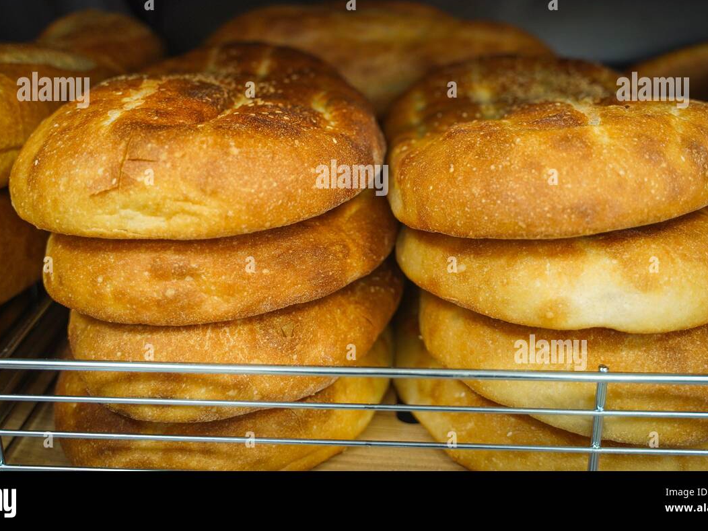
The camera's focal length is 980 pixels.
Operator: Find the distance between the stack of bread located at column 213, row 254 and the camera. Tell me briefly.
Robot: Around 57.7 cm.
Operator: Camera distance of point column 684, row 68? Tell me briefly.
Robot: Approximately 79.4 cm.
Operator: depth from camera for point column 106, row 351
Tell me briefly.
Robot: Maybe 59.1 cm.
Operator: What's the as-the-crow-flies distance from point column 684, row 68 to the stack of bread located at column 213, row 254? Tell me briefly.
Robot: Looks like 43.4 cm.
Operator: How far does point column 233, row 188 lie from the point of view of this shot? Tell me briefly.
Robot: Depth: 54.8 cm.
